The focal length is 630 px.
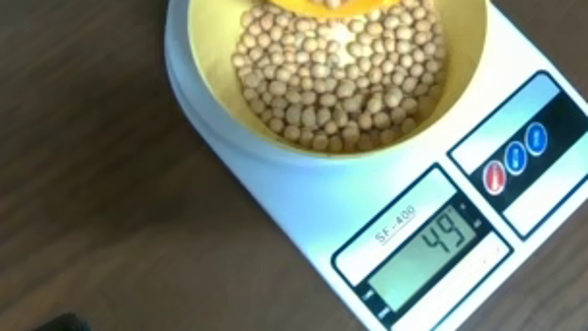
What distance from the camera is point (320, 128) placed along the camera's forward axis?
0.27 metres

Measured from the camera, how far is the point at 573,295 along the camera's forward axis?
292 millimetres

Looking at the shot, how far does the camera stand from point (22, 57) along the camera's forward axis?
34.7 cm

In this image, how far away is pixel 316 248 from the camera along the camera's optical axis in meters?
0.29

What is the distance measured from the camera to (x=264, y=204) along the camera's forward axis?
29.3 centimetres

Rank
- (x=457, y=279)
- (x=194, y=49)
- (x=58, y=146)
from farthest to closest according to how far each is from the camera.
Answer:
(x=58, y=146), (x=457, y=279), (x=194, y=49)

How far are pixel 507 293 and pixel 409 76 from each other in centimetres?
11.6

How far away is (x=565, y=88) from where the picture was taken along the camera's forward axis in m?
0.29

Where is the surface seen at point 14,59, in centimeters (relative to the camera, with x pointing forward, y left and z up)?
(34.7, 14.0, 5.5)

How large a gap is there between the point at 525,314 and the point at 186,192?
17.4 centimetres

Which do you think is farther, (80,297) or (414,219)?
(80,297)

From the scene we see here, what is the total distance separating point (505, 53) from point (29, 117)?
0.786 ft

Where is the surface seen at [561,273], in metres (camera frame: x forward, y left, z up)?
(0.294, -0.131, -0.054)

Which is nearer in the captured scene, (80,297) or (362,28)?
(362,28)

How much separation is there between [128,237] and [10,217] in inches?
2.24

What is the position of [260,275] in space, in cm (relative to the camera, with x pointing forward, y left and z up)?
(30.9, 1.4, -5.2)

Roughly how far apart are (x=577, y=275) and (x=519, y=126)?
7.9 centimetres

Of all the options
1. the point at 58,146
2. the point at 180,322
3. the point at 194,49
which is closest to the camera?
the point at 194,49

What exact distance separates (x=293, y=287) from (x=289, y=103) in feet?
0.29

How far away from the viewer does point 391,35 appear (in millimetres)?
281

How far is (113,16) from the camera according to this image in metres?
0.35

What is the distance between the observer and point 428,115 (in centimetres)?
26.7
